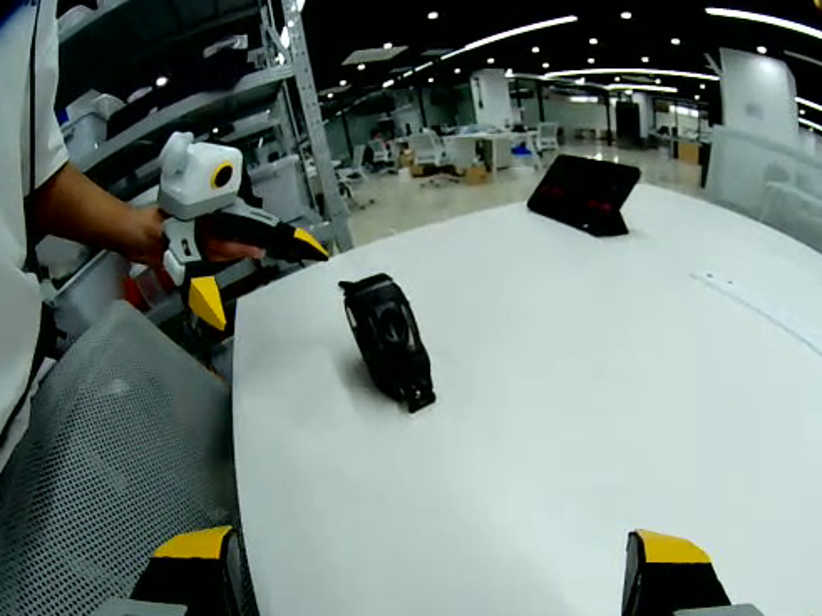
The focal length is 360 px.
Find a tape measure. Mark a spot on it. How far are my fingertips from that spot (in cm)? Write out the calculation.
Where the fingertips would meet: at (444, 520), depth ≈ 12.5 cm
Tape measure: at (385, 335), depth ≈ 26.8 cm
Forward = object depth - fingertip depth = 26.8 - 12.5 = 14.3 cm
Right of the fingertips ≈ -4.1 cm
Down from the fingertips ≈ -7.9 cm
Total distance = √(forward² + right² + down²) = √(14.3² + (-4.1)² + (-7.9)²) = 16.8 cm
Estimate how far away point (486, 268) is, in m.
0.457
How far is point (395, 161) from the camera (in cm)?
503.2
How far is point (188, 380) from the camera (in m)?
0.303
